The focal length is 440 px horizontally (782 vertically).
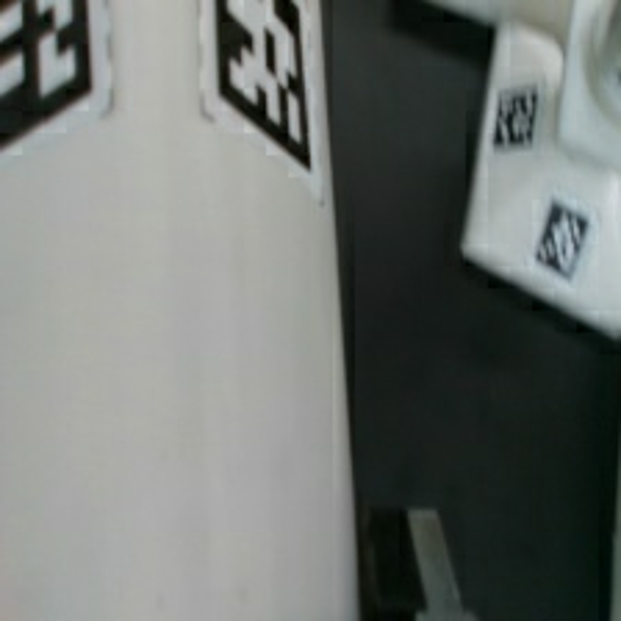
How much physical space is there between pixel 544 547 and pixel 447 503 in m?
0.049

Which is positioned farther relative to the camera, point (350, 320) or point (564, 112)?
point (350, 320)

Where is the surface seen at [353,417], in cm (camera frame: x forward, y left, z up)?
(22.5, -2.0, -3.2)

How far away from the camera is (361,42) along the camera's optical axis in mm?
256

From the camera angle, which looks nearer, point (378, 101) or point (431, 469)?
point (431, 469)

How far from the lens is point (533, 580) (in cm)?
21.7

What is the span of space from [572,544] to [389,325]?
0.109m

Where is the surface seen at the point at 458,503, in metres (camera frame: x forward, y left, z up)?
(0.221, -0.072, -0.056)

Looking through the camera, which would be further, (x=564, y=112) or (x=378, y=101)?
(x=378, y=101)

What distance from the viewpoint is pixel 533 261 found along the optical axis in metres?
0.228

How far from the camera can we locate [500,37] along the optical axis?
0.820 feet

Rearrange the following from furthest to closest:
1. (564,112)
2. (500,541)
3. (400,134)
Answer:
(400,134) → (500,541) → (564,112)

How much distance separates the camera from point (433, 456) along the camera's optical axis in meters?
0.223

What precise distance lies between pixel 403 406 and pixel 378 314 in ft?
0.098

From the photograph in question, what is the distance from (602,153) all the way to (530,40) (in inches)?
3.19

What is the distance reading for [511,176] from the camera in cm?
23.2

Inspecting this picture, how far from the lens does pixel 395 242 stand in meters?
0.239

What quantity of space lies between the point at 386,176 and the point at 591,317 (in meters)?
0.114

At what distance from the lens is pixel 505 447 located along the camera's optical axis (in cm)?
22.5

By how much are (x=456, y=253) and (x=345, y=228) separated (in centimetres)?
6.1

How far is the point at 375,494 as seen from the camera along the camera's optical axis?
0.220m

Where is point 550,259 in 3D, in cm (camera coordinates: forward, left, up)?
(22.7, -12.1, 1.4)

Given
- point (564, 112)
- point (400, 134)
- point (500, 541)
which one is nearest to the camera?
point (564, 112)
